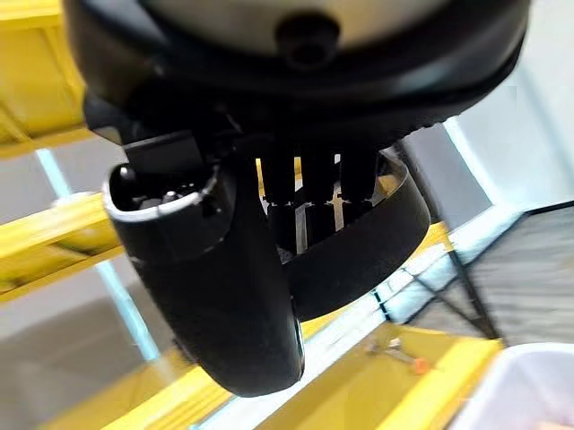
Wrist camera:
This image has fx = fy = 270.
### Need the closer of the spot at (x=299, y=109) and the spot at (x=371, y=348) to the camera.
the spot at (x=299, y=109)

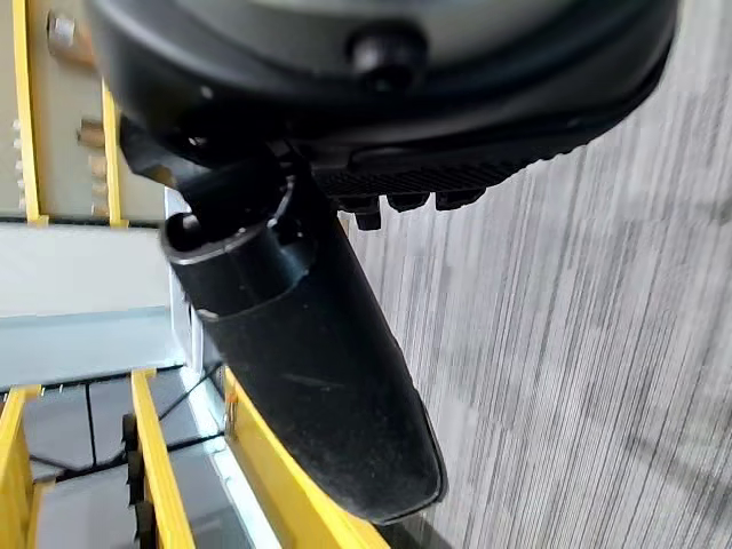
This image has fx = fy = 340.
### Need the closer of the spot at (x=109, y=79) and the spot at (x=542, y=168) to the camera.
the spot at (x=109, y=79)

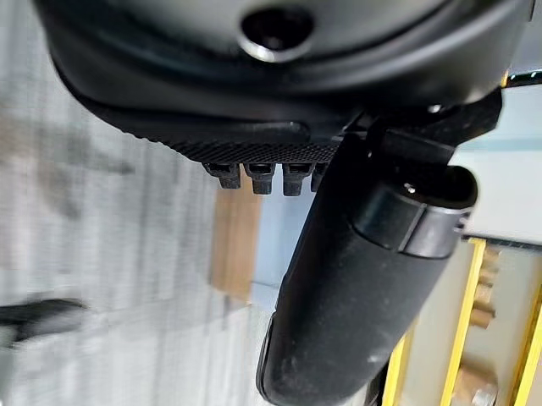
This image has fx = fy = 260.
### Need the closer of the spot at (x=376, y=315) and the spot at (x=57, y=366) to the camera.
the spot at (x=376, y=315)

